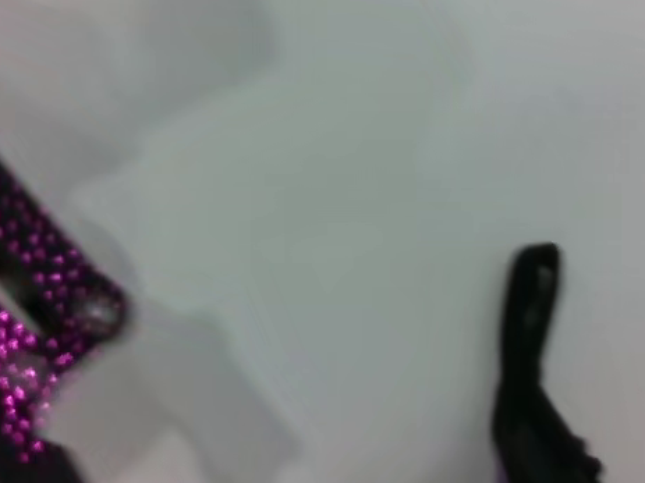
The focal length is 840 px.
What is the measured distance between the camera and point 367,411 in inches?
9.10

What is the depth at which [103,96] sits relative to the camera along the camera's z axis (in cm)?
25.7

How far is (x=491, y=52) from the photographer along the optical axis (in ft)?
0.958

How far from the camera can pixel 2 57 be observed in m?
0.255

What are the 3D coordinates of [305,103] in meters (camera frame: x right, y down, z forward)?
(-0.005, -0.044, 0.271)

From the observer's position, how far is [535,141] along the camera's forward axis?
11.00 inches

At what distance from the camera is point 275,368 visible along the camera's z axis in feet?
0.762

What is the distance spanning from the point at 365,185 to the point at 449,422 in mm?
76

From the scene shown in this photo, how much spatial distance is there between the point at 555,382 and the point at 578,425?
0.53 inches

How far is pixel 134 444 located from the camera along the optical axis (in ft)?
0.717

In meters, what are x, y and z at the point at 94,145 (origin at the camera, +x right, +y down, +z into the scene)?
(-0.067, -0.028, 0.251)

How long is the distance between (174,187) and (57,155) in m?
0.034

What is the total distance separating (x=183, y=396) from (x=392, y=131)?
0.108 meters

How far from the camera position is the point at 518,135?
0.917ft

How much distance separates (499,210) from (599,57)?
0.251 ft

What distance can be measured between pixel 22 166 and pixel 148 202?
3.6 centimetres

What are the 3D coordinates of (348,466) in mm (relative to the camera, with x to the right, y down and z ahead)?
(7, 60, 224)

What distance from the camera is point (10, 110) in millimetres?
249
